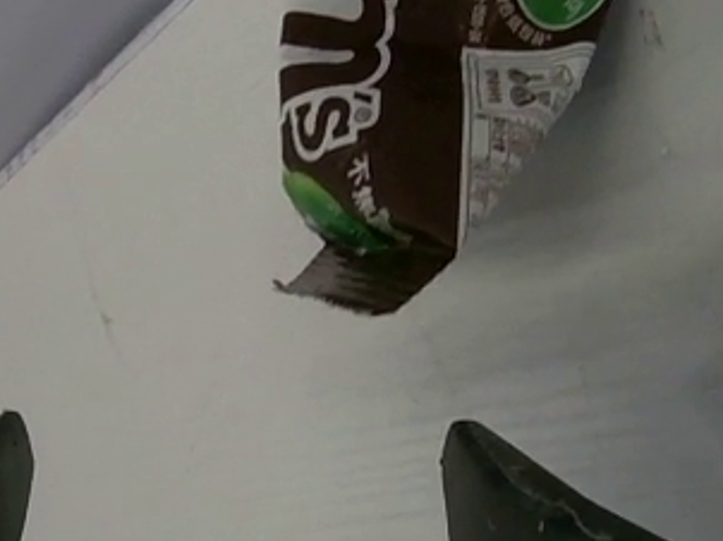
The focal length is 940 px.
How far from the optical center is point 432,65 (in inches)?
5.80

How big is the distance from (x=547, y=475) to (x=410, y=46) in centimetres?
6.9

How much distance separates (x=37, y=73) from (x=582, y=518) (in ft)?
0.749

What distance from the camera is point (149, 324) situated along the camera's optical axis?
0.884 ft

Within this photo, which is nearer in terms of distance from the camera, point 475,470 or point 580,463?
point 475,470

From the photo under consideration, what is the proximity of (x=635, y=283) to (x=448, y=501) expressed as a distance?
4.7cm

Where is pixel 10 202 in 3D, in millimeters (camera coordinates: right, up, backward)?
(-126, 25, -330)

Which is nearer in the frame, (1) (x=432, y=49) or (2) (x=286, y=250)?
(1) (x=432, y=49)

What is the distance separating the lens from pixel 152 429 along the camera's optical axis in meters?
0.273

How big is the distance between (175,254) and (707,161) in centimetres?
15.0

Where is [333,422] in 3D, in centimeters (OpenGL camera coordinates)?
(-0.7, -3.5, -21.5)

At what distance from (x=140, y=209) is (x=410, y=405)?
0.370ft

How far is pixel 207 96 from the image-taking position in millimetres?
240

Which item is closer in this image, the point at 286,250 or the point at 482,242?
the point at 482,242

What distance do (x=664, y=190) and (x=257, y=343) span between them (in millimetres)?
112

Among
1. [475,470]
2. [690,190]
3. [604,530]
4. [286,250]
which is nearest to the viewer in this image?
[604,530]

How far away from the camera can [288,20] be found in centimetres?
15.2

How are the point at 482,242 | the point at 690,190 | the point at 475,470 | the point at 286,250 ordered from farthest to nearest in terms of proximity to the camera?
1. the point at 286,250
2. the point at 482,242
3. the point at 690,190
4. the point at 475,470

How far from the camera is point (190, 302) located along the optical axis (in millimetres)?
253

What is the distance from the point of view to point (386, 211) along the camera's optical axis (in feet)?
0.442

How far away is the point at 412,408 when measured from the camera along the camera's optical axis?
0.196m

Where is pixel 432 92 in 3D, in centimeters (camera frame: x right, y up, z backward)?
(1.0, 2.6, -14.4)

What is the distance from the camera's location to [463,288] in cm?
18.5
